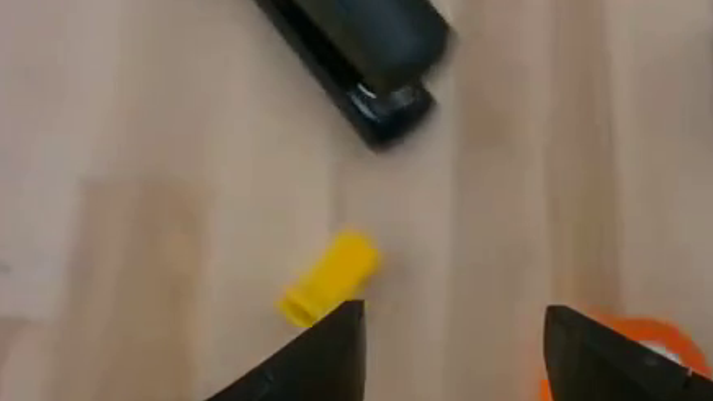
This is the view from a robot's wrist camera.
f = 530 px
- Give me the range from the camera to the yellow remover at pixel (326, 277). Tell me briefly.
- 6.9 inches or so.
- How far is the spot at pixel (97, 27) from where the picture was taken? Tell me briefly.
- Somewhere near 7.8 inches.
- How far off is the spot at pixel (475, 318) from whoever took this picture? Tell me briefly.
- The camera is 7.7 inches from the spot at pixel (475, 318).
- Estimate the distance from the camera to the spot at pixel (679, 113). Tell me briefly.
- Roughly 9.0 inches from the viewpoint.
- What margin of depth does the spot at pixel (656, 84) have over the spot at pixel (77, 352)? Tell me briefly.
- It's 2.2 inches deeper.
